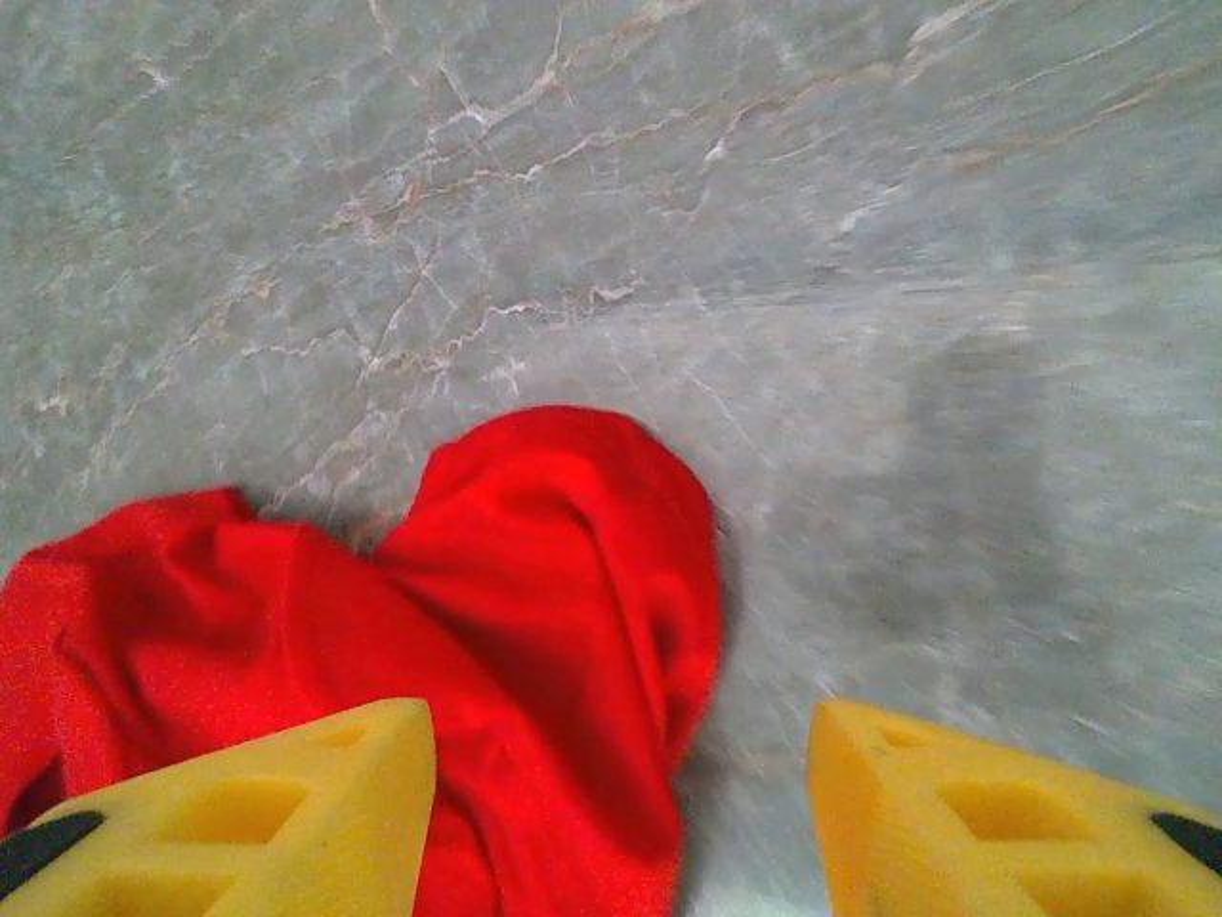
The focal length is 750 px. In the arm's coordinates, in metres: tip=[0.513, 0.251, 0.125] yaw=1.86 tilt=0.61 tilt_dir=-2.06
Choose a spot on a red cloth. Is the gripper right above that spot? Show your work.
Red cloth: pixel (537, 600)
Going straight down, the gripper lands at: (802, 579)
Offset right in the picture ≈ -0.062 m
Offset up in the picture ≈ -0.006 m
Picture right, in the arm's axes = (cos(yaw), sin(yaw)) = (cos(1.86), sin(1.86)) = (-0.285, 0.958)
Picture up, in the arm's axes = (-sin(yaw), cos(yaw)) = (-0.958, -0.285)
Move = offset right × picture right + offset up × picture up = -0.062 × (-0.285, 0.958) + (-0.006) × (-0.958, -0.285) = (0.023, -0.058) m
New position = tip + move = (0.513, 0.251) + (0.023, -0.058) = (0.536, 0.193) m
Length of the move = √(0.023² + (-0.058)²) = 0.062 m
Lined up (within 0.02 m)? 0.062 ≥ 0.02, so no
